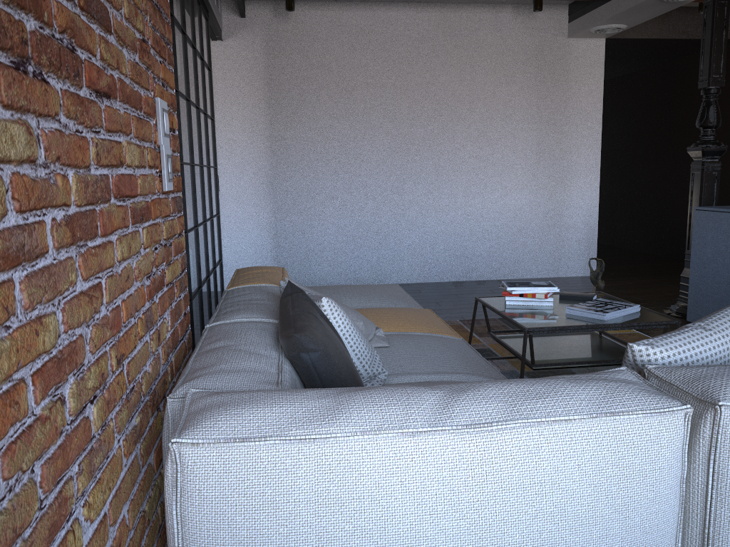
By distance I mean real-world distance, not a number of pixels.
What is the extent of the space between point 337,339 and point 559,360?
159 cm

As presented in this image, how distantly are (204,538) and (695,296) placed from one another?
14.0 feet

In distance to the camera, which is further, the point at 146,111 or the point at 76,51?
the point at 146,111

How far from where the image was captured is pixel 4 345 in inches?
30.1

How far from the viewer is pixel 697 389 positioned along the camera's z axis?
1335 mm

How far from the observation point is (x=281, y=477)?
45.3 inches

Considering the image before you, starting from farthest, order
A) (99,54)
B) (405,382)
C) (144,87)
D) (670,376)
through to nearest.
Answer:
(405,382), (144,87), (670,376), (99,54)

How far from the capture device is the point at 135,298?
4.68ft

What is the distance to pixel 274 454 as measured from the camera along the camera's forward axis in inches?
45.5

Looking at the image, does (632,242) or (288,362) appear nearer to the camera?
(288,362)

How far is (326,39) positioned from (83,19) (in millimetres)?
5195

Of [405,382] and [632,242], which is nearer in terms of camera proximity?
[405,382]

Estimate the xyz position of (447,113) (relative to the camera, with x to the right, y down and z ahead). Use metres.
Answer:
(0.82, -1.63, 6.26)

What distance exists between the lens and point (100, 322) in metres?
1.16

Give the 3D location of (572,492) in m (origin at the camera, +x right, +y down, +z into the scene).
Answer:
(0.40, 0.41, 1.21)

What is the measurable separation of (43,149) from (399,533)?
88 centimetres

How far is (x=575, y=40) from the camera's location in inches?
248

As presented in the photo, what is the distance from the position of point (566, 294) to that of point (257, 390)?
2556 mm

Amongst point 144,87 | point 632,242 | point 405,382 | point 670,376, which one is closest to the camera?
point 670,376

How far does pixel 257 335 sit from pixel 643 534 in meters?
1.11

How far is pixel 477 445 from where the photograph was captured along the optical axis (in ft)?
3.93

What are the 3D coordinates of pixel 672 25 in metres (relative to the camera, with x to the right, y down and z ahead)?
(3.12, -2.56, 6.41)

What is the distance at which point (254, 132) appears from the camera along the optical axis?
239 inches
